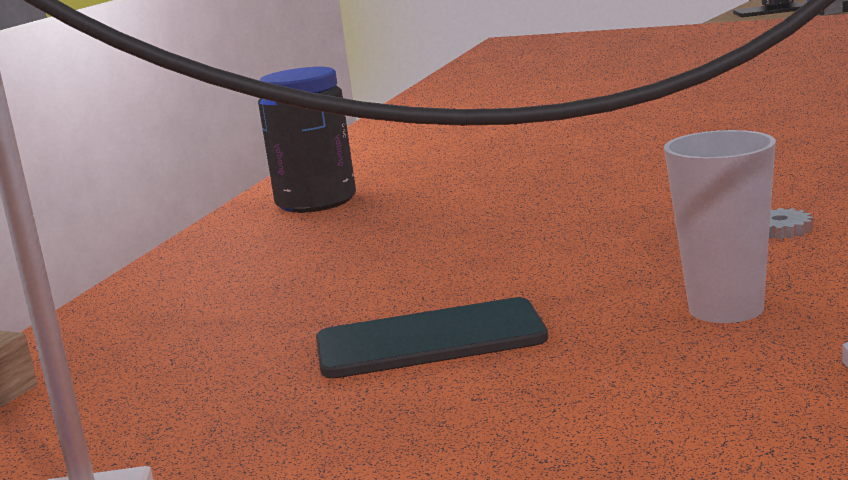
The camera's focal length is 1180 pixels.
<question>What distance separates the phone @ 429,337 from the camera? A rough figure will do.</question>
<answer>76 centimetres</answer>
<question>If I'm looking through this camera, how far away is the spot at 180,189? A rough figure will do.</question>
<answer>159 centimetres</answer>
<question>Could you estimate how far the jar @ 307,145 is from the camera? A rough figure will do.</question>
<answer>108 centimetres</answer>
<question>For this image, is the camera closer to the spot at 6,158 or not, when compared with the cup @ 722,219?</question>
<answer>Yes</answer>
<question>Which of the gear @ 789,223 and the spot at 744,46 is at the greater distance from the camera?</question>
<answer>The gear @ 789,223</answer>
<question>Under 280 centimetres from the camera, the spot at 261,171?</question>
<answer>Yes</answer>
<question>how far away is the spot at 808,346 from the camera in this shot
A rough figure will do.</question>
<answer>70 centimetres</answer>
